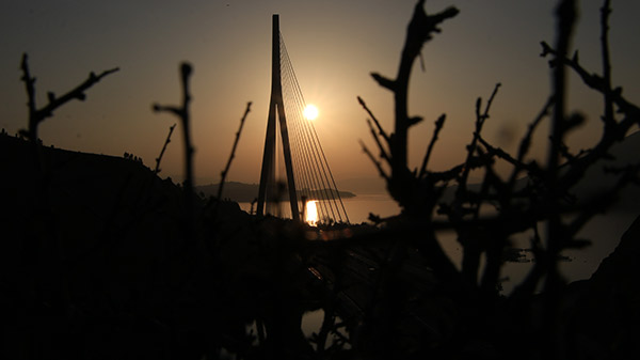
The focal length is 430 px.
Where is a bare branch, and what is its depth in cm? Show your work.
Position in the image: (187, 147)
Opposite edges: (180, 64), (189, 241)
Size in the image = √((189 - 180)² + (241 - 64)²) = 177 px
Physical size ≈ 20.0 cm
Distance = focal length · physical size / size in the image = 430 · 20.0 / 177 = 48.6 cm
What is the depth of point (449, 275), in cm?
58.9
